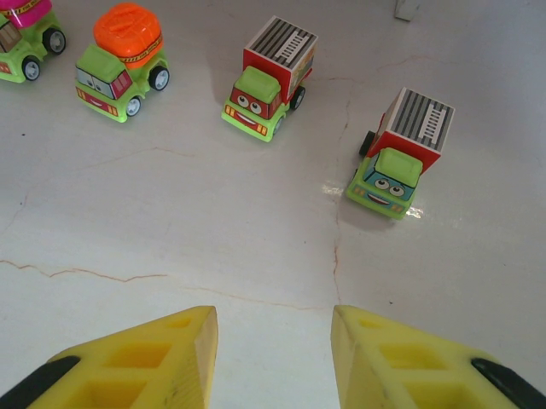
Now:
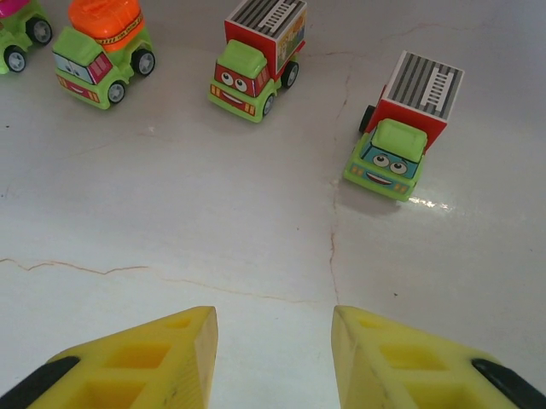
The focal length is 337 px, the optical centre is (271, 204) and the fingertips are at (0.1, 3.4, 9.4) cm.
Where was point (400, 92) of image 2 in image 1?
[401, 125]
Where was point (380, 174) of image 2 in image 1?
[380, 195]
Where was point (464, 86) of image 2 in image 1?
[455, 120]
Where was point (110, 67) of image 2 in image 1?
[130, 84]
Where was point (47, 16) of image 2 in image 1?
[62, 27]
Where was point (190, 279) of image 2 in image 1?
[207, 288]
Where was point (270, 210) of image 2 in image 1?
[279, 224]
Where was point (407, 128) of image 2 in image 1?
[406, 157]
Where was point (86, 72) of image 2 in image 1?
[108, 88]
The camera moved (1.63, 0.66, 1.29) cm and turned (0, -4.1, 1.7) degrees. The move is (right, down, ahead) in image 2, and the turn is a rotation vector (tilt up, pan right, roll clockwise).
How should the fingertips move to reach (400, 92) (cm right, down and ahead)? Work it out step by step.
Same point in image 1: (401, 125)
Lens distortion: small
Without the rotation = (401, 125) rotated by (0, 4.1, -1.7) degrees = (427, 118)
Shift in x = 427 - 400 = 27 px
Pixels from centre = 427 - 271 = 156 px
Depth = (focal length * move right - pixels from centre * move ahead) / shift = (337 * 1.63 - 156 * 1.29) / 27 = (549.31 - 201.24) / 27 = 348.07 / 27 = 12.9 cm
Right of the camera = (x - centre x) * depth / focal length = (400 - 271) * 12.9 / 337 = 4.9 cm
Down from the camera = (y - centre y) * depth / focal length = (92 - 204) * 12.9 / 337 = -4.3 cm
Offset = (right, down, depth) - fingertips = (4.9, -4.3, 12.9) - (0.1, 3.4, 9.4) = (4.8, -7.7, 3.5) cm
Between the fingers? no
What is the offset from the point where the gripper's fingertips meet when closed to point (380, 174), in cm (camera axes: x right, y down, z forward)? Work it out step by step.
Same point in image 1: (380, 195)
Lens distortion: small
Without the rotation = (380, 195) rotated by (0, 4.1, -1.7) degrees = (407, 191)
Shift in x = 407 - 380 = 27 px
Pixels from centre = 407 - 271 = 136 px
Depth = (focal length * move right - pixels from centre * move ahead) / shift = (337 * 1.63 - 136 * 1.29) / 27 = (549.31 - 175.44) / 27 = 373.87 / 27 = 13.8 cm
Right of the camera = (x - centre x) * depth / focal length = (380 - 271) * 13.8 / 337 = 4.5 cm
Down from the camera = (y - centre y) * depth / focal length = (174 - 204) * 13.8 / 337 = -1.2 cm
Offset = (right, down, depth) - fingertips = (4.5, -1.2, 13.8) - (0.1, 3.4, 9.4) = (4.4, -4.6, 4.4) cm
Between the fingers? no
